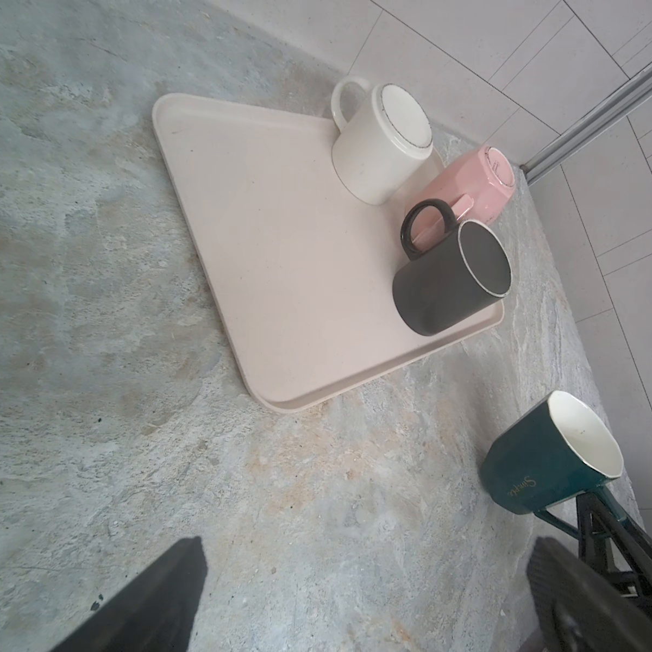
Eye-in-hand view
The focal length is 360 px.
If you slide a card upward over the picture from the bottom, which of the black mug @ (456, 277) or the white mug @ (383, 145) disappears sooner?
the black mug
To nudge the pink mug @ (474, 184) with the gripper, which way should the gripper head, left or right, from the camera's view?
right
